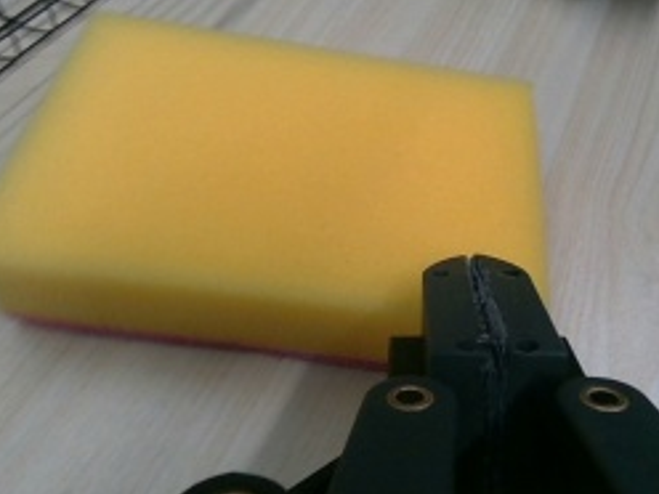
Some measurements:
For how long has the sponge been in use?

The photo cannot show that.

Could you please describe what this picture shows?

The picture shows a thick yellow sponge with a reddish underside lying on a pale wood-grain surface, with the closed jaws of a dark gripper in the foreground.

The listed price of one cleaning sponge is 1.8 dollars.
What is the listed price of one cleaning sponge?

The listed price is 1.8 dollars.

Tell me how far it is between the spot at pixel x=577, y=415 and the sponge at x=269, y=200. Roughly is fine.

Approx. 3 in

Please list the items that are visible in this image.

A yellow sponge, a black gripper, and part of a black wire grid are visible on a light wood-grain surface.

